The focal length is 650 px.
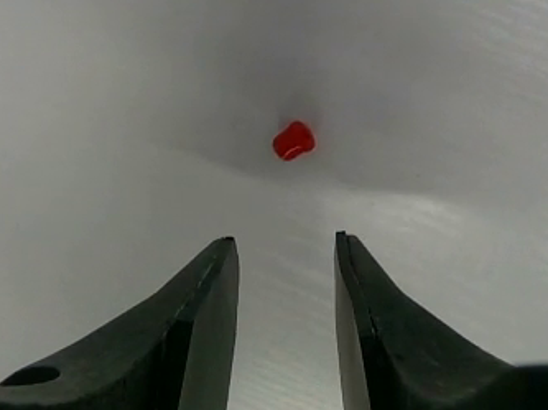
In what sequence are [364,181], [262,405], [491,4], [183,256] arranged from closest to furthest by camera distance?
[491,4], [364,181], [183,256], [262,405]

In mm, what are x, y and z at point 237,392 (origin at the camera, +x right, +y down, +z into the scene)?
(-11, 59, 210)

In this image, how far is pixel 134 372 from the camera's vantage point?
7.5 centimetres

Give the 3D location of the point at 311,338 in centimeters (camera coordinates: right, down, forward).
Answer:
(1.1, 3.9, 19.4)

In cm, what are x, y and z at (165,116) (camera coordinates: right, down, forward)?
(-2.8, -2.3, 17.0)

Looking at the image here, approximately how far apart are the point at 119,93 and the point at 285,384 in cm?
10.1

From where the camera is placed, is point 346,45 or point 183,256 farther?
point 183,256

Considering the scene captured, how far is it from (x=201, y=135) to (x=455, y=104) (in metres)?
0.07

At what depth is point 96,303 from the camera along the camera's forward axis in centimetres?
20.5

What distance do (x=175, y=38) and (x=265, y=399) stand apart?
4.55 inches

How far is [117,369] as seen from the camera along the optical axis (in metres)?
0.08

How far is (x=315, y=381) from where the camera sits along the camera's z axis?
20.1 cm

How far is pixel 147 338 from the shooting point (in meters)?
0.09

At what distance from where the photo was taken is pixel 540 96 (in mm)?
146

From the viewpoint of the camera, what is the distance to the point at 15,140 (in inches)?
7.21

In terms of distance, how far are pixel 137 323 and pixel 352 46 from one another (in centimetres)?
8.6

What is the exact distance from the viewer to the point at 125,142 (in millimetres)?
176

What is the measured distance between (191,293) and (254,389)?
0.11 m

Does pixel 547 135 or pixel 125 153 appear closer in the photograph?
pixel 547 135

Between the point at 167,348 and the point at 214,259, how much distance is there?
4.1cm

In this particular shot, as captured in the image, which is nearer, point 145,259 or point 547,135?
point 547,135

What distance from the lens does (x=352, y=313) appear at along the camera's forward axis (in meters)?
0.10

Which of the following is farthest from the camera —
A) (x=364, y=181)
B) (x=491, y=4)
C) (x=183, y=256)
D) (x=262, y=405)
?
(x=262, y=405)
